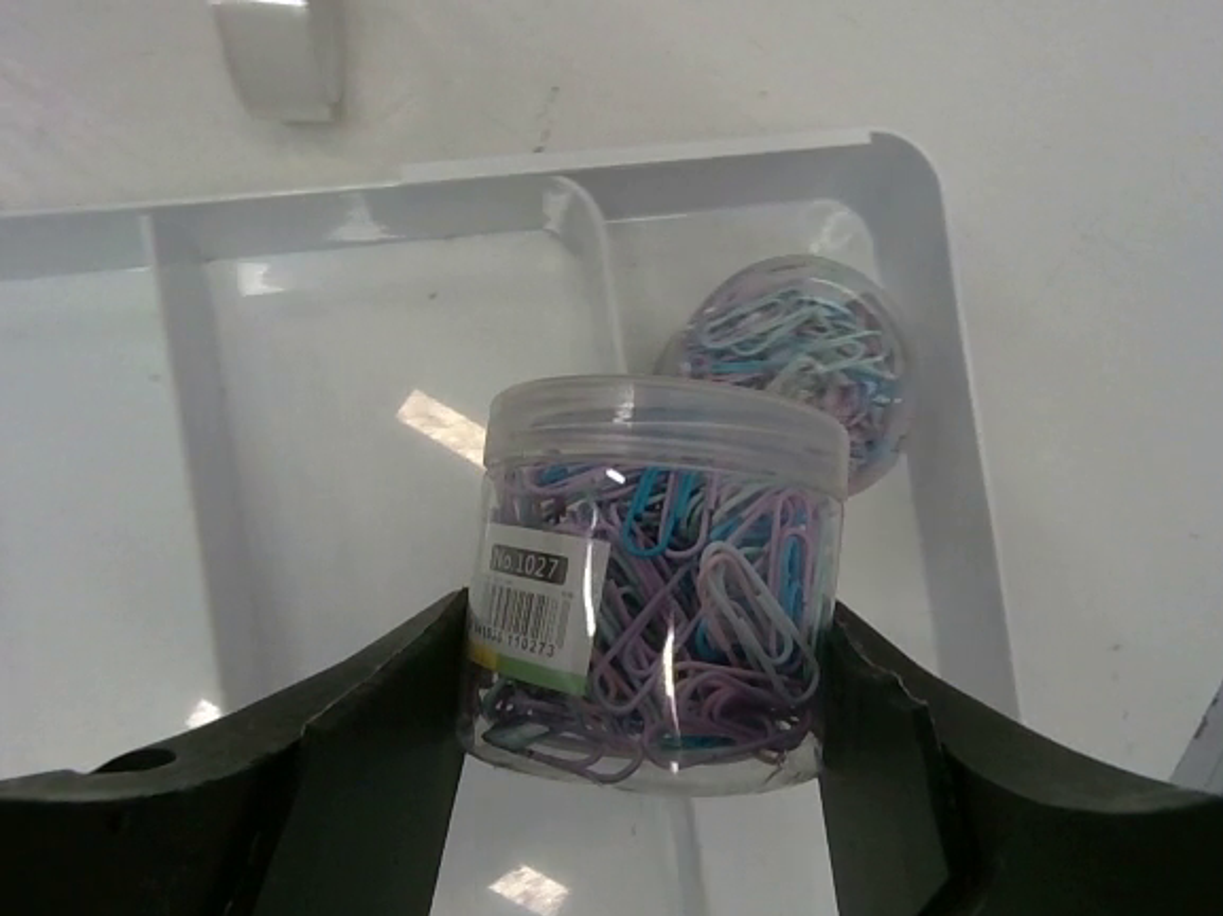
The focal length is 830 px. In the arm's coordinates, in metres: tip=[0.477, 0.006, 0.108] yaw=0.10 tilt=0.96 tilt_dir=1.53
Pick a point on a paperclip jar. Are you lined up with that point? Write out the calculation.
Paperclip jar: pixel (658, 573)
Going straight down, the gripper lands at: (643, 613)
Gap right in the picture: about -0.003 m
Gap up in the picture: about 0.007 m
Picture right, in the arm's axes = (cos(yaw), sin(yaw)) = (cos(0.10), sin(0.10)) = (0.995, 0.100)
Picture up, in the arm's axes = (-sin(yaw), cos(yaw)) = (-0.100, 0.995)
Move = gap right * picture right + gap up * picture up = -0.003 * (0.995, 0.100) + 0.007 * (-0.100, 0.995) = (-0.004, 0.007) m
Goal = tip + move = (0.477, 0.006) + (-0.004, 0.007) = (0.473, 0.013) m
Length of the move = sqrt((-0.004)^2 + 0.007^2) = 0.008 m
Lined up (within 0.02 m)? 0.008 < 0.02, so yes
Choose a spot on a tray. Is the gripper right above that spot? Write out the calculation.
Tray: pixel (944, 456)
Going straight down, the gripper lands at: (643, 613)
Gap right in the picture: about 0.096 m
Gap up in the picture: about 0.041 m
Picture right, in the arm's axes = (cos(yaw), sin(yaw)) = (cos(0.10), sin(0.10)) = (0.995, 0.100)
Picture up, in the arm's axes = (-sin(yaw), cos(yaw)) = (-0.100, 0.995)
Move = gap right * picture right + gap up * picture up = 0.096 * (0.995, 0.100) + 0.041 * (-0.100, 0.995) = (0.091, 0.050) m
Goal = tip + move = (0.477, 0.006) + (0.091, 0.050) = (0.568, 0.056) m
Length of the move = sqrt(0.091^2 + 0.050^2) = 0.104 m
Lined up (within 0.02 m)? 0.104 >= 0.02, so no
